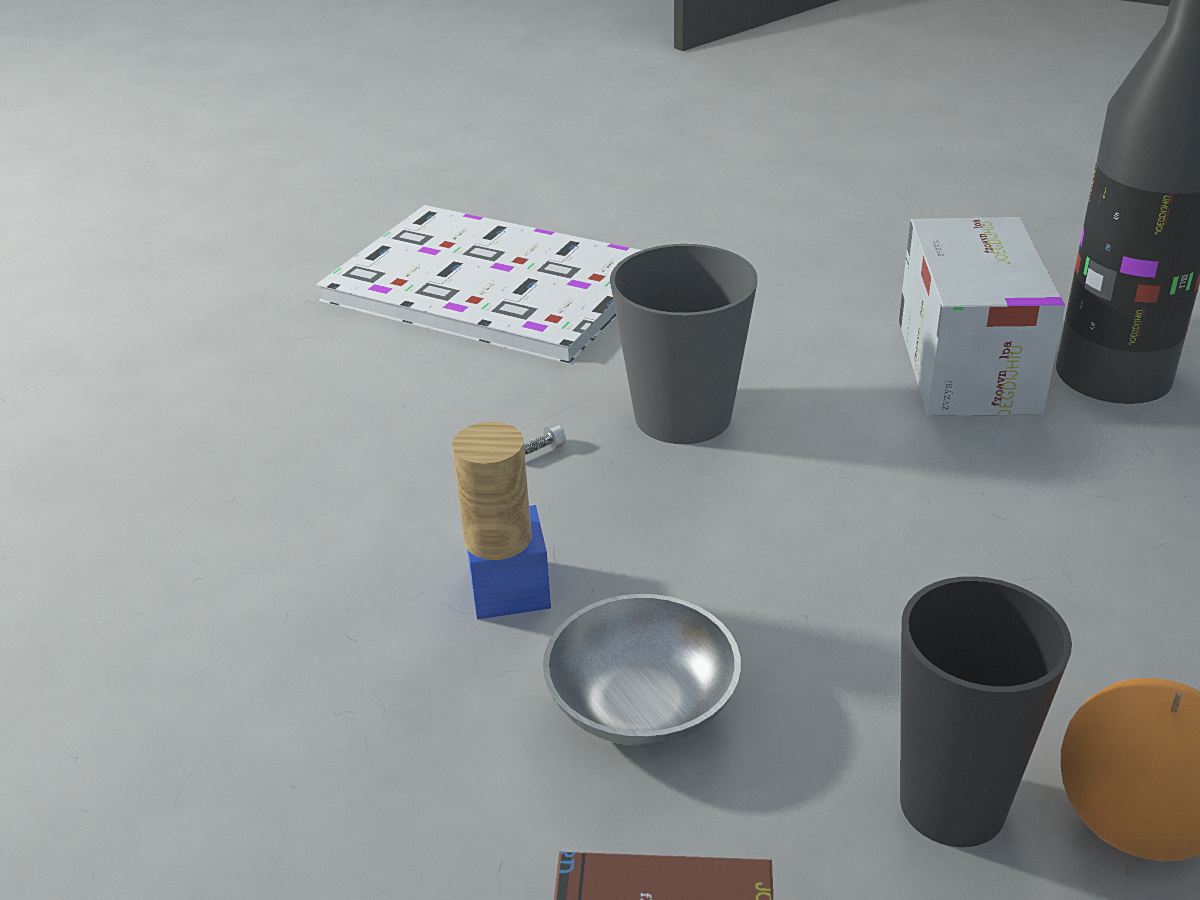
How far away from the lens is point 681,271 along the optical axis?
2.805ft

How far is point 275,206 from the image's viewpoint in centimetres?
115.5

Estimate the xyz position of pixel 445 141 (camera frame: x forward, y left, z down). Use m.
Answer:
(1.259, 0.148, -0.295)

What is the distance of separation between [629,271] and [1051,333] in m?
0.267

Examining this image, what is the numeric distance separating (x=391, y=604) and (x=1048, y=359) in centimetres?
43.7

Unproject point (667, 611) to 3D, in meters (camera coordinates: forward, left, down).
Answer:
(0.689, -0.035, 0.084)

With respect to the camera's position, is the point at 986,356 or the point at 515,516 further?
the point at 986,356

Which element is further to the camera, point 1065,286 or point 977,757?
point 1065,286

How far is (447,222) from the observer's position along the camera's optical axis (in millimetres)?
1085

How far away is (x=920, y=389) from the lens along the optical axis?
0.885 m

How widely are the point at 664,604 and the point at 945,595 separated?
165 millimetres

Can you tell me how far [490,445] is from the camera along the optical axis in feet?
2.210

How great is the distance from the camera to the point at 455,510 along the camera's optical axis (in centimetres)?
80.0

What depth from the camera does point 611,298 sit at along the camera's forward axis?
97.4cm

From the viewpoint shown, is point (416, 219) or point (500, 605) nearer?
point (500, 605)

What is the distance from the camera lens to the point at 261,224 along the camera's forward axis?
1.127m

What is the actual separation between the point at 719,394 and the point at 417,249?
335 mm
